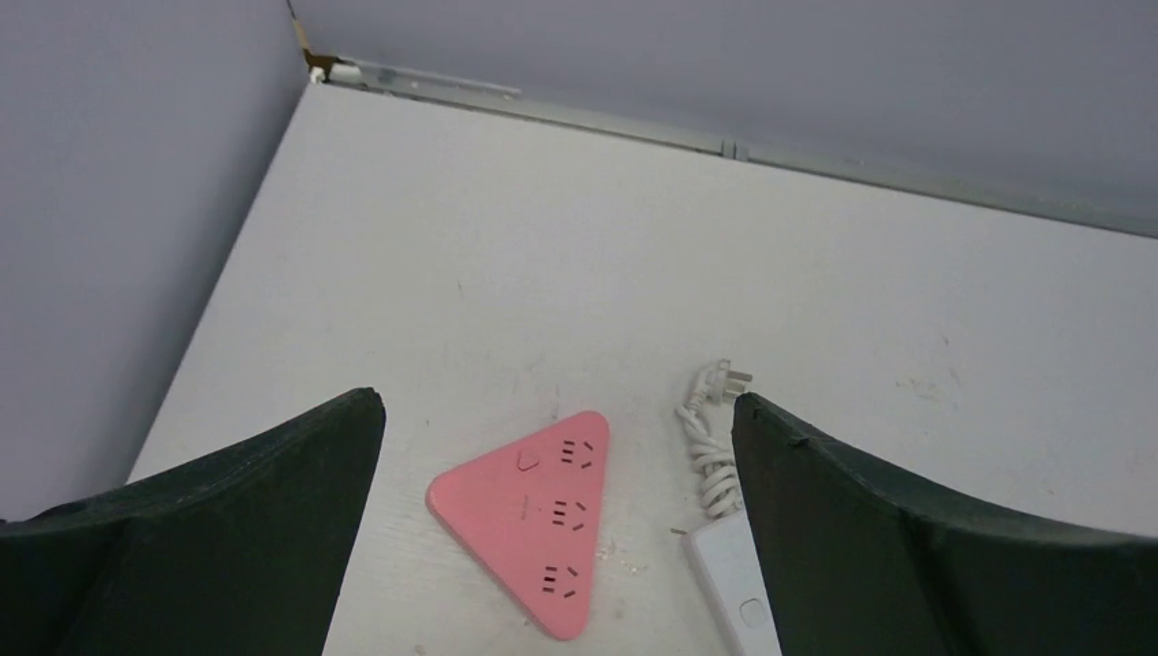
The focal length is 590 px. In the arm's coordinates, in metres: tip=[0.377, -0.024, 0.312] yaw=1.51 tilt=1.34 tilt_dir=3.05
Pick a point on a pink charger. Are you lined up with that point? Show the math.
Pink charger: at (516, 502)
Where the gripper would land, going straight down: (527, 536)
Offset right in the image ≈ -0.008 m
Offset up in the image ≈ 0.022 m
Image right, in the arm's axes = (cos(yaw), sin(yaw)) = (cos(1.51), sin(1.51)) = (0.061, 0.998)
Image up, in the arm's axes = (-sin(yaw), cos(yaw)) = (-0.998, 0.061)
Move = offset right · image right + offset up · image up = -0.008 · (0.061, 0.998) + 0.022 · (-0.998, 0.061) = (-0.022, -0.007) m
Goal = tip + move = (0.377, -0.024) + (-0.022, -0.007) = (0.355, -0.031) m
Length of the move = √((-0.022)² + (-0.007)²) = 0.023 m
Lined up (within 0.02 m)? 0.023 ≥ 0.02, so no
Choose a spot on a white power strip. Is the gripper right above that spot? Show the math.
White power strip: at (717, 545)
Where the gripper would land, going straight down: (527, 536)
Offset right in the image ≈ 0.138 m
Offset up in the image ≈ 0.000 m
Image right, in the arm's axes = (cos(yaw), sin(yaw)) = (cos(1.51), sin(1.51)) = (0.061, 0.998)
Image up, in the arm's axes = (-sin(yaw), cos(yaw)) = (-0.998, 0.061)
Move = offset right · image right + offset up · image up = 0.138 · (0.061, 0.998) + 0.000 · (-0.998, 0.061) = (0.008, 0.138) m
Goal = tip + move = (0.377, -0.024) + (0.008, 0.138) = (0.385, 0.114) m
Length of the move = √(0.008² + 0.138²) = 0.138 m
Lined up (within 0.02 m)? 0.138 ≥ 0.02, so no
